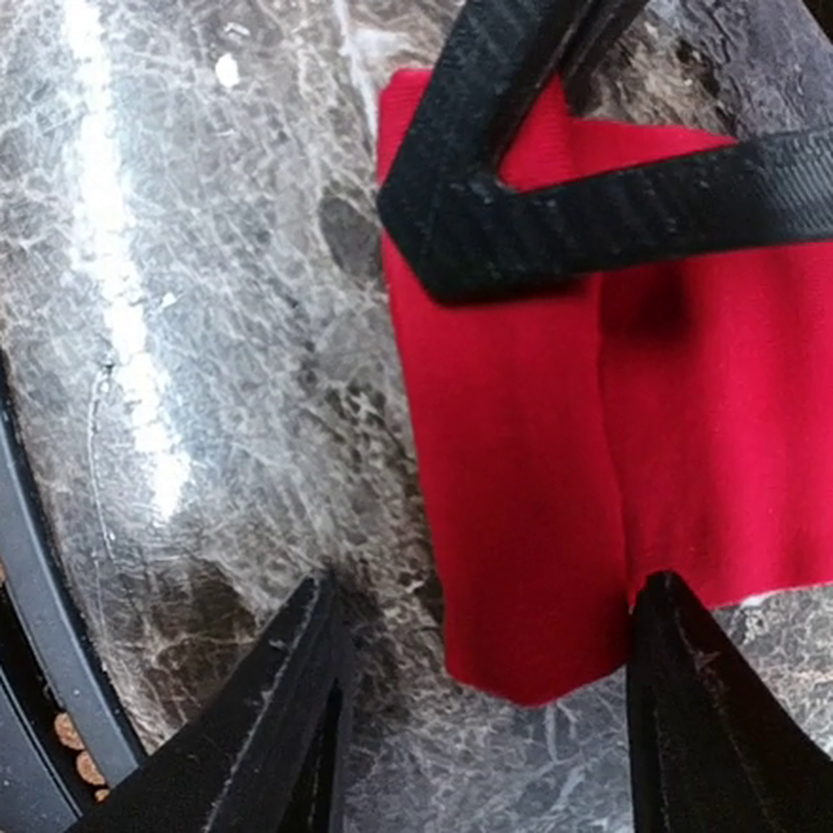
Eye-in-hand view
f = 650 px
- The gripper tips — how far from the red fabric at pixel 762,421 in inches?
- 2 in
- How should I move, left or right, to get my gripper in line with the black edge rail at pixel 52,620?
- Left
